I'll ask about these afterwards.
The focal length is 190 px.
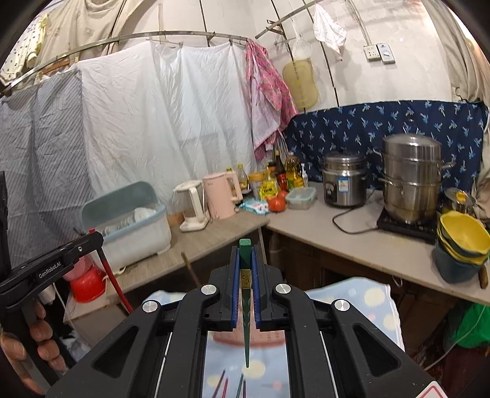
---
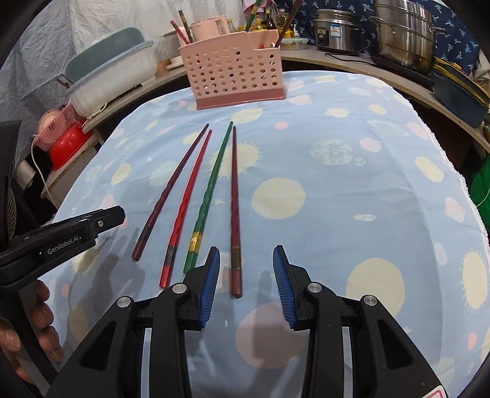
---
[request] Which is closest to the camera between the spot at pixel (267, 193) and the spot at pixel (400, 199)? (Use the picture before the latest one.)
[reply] the spot at pixel (400, 199)
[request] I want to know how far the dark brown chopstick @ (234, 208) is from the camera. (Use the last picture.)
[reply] Maybe 17.8cm.
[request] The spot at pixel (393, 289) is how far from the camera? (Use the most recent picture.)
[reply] Around 9.9cm.
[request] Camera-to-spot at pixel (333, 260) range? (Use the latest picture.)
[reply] I'd say 12.8cm.
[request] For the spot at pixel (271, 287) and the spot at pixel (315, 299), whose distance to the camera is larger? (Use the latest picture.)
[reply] The spot at pixel (271, 287) is further away.
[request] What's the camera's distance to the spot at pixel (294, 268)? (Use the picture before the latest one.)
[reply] I'd say 106.8cm.
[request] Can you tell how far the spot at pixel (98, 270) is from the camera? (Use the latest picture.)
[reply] Roughly 16.1cm.
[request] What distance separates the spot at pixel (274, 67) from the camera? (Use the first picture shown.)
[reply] Roughly 112.9cm.
